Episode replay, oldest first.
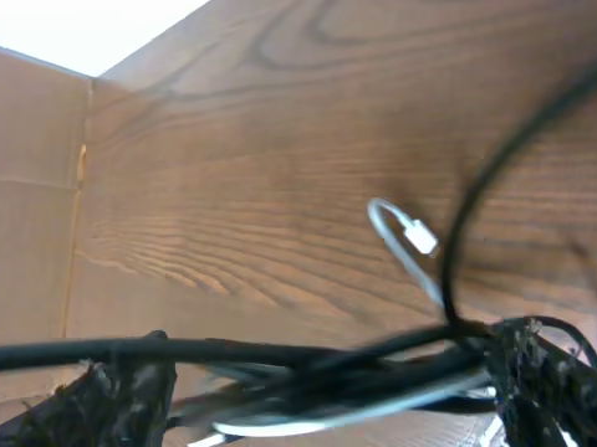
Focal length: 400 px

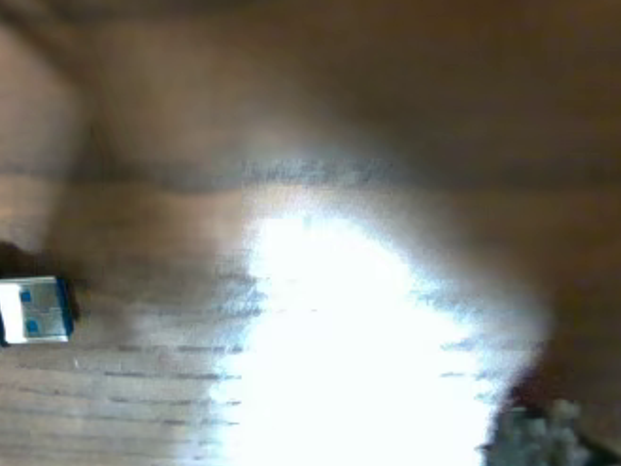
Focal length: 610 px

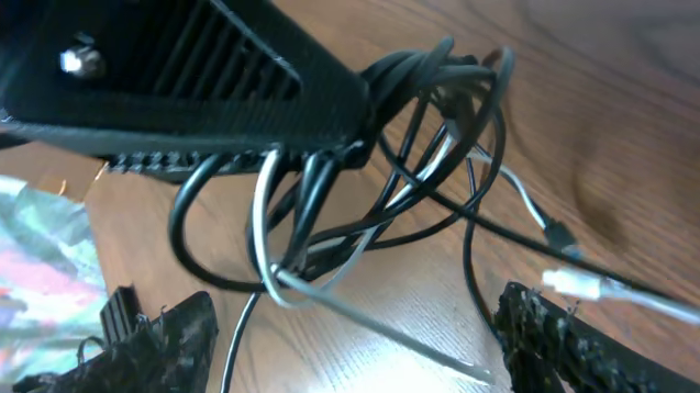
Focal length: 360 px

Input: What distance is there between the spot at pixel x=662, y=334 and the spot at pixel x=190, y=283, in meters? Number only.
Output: 0.513
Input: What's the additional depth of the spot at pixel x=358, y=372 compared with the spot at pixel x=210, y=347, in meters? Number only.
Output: 0.242
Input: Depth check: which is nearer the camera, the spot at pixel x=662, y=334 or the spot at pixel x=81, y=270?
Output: spot at pixel x=662, y=334
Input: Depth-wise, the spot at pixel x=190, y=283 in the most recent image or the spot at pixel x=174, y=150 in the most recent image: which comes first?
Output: spot at pixel x=174, y=150 in the most recent image
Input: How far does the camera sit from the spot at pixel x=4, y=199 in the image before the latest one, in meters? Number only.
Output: 0.103
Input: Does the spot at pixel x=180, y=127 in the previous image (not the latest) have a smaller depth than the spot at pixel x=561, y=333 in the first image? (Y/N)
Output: Y.
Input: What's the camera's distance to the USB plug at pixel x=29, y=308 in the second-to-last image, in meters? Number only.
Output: 0.108
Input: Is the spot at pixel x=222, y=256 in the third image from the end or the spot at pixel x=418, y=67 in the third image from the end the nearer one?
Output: spot at pixel x=418, y=67 in the third image from the end
